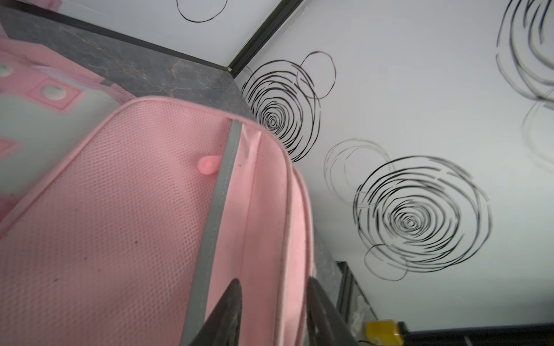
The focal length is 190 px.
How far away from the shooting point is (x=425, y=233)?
1.767ft

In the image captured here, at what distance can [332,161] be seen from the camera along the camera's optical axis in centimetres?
60.5

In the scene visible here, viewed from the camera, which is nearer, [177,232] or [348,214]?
[177,232]

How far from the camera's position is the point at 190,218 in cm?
13.3

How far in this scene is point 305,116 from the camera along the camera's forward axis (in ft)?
2.005

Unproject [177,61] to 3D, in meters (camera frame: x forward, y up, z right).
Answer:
(0.443, 0.245, -0.225)

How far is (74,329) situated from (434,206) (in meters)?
0.671

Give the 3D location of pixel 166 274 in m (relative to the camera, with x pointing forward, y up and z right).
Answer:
(0.112, -0.054, -0.063)

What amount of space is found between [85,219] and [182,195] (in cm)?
5.2

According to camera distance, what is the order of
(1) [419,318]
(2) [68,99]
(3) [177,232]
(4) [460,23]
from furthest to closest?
1. (1) [419,318]
2. (4) [460,23]
3. (2) [68,99]
4. (3) [177,232]

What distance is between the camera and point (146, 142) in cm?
14.7

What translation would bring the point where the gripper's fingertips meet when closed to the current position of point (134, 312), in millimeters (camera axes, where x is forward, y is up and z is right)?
(6, -16, -73)

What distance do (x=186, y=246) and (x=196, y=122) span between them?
9.8 centimetres

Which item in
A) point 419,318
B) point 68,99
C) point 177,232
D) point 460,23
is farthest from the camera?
point 419,318

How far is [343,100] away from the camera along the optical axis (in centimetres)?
55.3

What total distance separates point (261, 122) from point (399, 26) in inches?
17.26

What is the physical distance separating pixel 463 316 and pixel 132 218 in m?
0.828

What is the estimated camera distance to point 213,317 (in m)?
0.067

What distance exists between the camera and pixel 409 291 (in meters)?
0.590

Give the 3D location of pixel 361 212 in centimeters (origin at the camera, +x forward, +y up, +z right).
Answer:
(60.1, -10.7, 26.7)

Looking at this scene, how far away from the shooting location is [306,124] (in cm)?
61.4

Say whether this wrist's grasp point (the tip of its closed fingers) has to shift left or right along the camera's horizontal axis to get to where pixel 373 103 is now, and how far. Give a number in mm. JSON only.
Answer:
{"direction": "right", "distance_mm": 267}

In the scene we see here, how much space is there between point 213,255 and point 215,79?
52.7 cm

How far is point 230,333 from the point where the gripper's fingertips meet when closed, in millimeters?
29

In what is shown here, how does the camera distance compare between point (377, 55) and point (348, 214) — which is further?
point (348, 214)

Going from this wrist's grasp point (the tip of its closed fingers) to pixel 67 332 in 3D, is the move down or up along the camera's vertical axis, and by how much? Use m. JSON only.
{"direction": "down", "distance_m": 0.019}

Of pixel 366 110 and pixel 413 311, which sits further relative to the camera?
pixel 413 311
